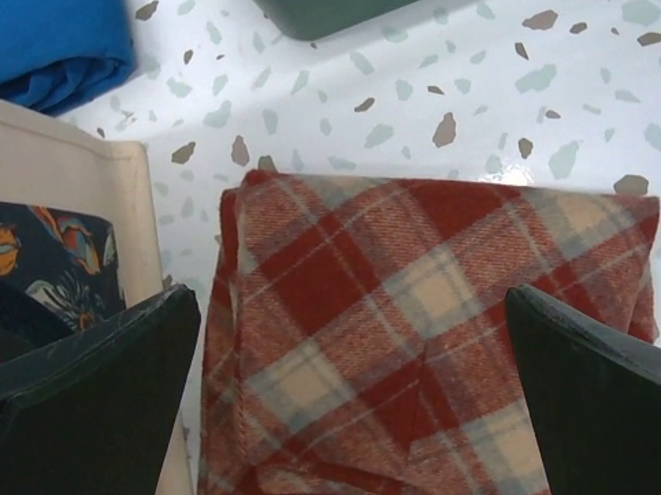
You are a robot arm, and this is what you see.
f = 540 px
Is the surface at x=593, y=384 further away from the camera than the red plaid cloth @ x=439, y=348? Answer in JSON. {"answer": false}
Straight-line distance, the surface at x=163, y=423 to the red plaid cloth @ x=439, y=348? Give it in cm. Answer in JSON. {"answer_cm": 19.6}
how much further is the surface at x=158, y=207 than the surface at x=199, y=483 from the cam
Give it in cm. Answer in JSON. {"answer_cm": 4.9}
